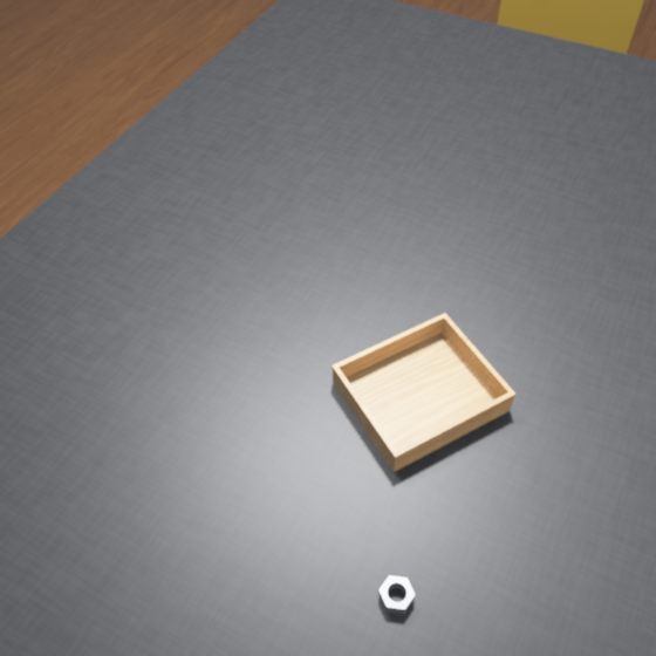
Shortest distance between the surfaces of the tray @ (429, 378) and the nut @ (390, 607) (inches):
5.1
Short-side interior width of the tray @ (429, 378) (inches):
5.4
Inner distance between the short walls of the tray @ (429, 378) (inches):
6.4
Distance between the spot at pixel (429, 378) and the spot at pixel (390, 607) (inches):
11.7
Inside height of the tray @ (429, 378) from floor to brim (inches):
1.3
